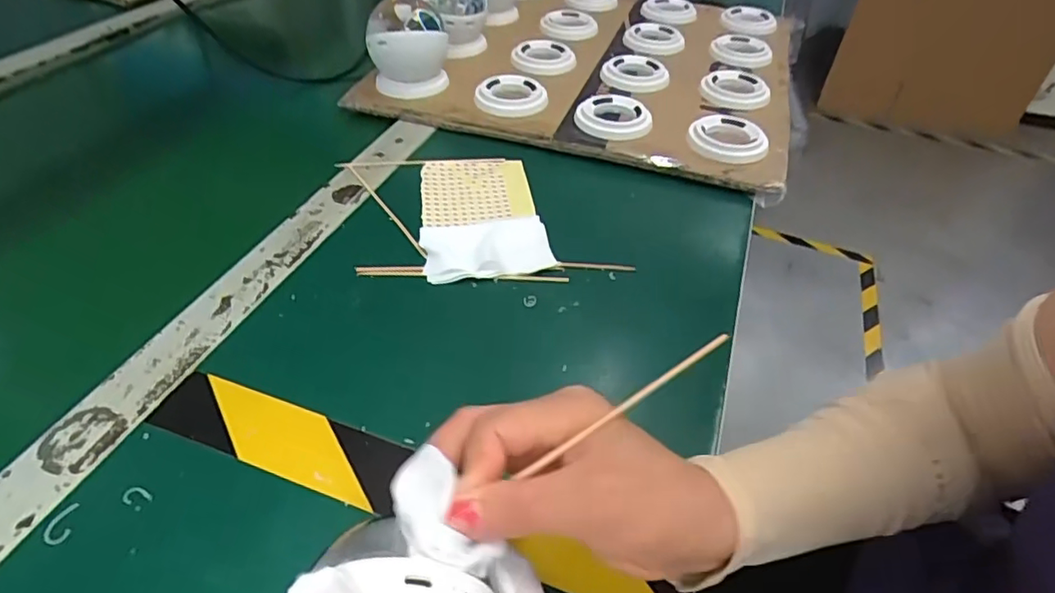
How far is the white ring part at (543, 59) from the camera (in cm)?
65.4
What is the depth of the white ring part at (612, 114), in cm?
55.0
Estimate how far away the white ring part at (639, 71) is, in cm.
62.7
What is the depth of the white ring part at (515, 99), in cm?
57.6
